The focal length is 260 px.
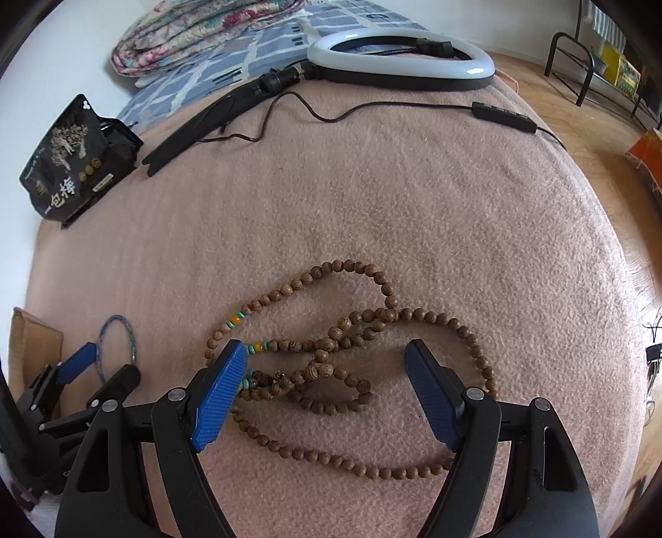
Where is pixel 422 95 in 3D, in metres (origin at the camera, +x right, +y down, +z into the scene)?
(0.093, -0.174, 0.188)

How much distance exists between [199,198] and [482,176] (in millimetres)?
219

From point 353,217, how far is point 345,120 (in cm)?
10.6

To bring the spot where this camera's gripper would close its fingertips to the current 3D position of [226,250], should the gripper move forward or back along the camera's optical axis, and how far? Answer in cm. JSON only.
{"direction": "forward", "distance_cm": 3.1}

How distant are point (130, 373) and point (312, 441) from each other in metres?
0.133

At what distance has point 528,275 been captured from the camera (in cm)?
11.3

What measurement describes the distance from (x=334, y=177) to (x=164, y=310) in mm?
152

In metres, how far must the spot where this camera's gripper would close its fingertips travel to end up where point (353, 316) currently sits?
0.023

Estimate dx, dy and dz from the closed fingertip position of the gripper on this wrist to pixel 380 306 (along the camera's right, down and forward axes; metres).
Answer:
(0.026, -0.020, -0.003)

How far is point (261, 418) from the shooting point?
0.115m

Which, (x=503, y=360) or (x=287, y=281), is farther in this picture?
(x=287, y=281)

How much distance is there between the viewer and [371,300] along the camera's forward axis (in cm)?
12.8

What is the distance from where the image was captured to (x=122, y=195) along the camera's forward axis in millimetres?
233

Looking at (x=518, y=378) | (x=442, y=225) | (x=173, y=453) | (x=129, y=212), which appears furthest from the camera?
(x=129, y=212)

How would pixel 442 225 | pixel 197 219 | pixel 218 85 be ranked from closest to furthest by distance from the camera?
pixel 442 225 < pixel 197 219 < pixel 218 85

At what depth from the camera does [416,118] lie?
0.177 m

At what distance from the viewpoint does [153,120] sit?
0.332 m

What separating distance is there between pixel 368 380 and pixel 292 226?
0.330 ft

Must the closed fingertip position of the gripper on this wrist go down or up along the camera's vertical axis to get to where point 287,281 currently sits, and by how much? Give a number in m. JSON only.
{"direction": "up", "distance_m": 0.033}

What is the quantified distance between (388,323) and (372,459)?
0.070m

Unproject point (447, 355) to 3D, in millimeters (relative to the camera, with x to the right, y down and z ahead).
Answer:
(59, 39, 109)

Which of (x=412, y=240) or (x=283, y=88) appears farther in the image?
(x=283, y=88)

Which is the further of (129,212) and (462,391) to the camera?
(129,212)

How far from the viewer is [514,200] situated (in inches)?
5.20

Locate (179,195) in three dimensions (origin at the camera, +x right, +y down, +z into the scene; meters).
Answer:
(-0.133, -0.072, 0.197)

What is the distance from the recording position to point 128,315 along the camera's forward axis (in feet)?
0.525

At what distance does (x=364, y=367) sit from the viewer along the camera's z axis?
116 millimetres
